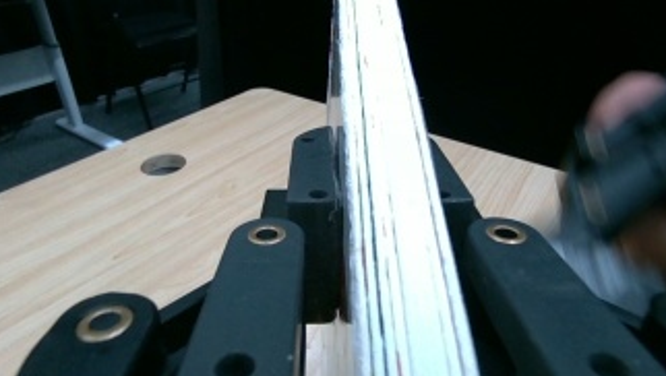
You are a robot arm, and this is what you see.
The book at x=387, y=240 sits 2.7 inches from the camera.
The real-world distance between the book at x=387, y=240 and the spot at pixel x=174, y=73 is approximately 102.5 inches.
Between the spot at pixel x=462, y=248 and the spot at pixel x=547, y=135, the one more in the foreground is the spot at pixel x=462, y=248.
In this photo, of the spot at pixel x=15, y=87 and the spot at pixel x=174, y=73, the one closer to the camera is the spot at pixel x=15, y=87.
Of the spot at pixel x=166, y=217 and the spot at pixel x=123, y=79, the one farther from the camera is the spot at pixel x=123, y=79.
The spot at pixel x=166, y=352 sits 2.5 inches from the camera.
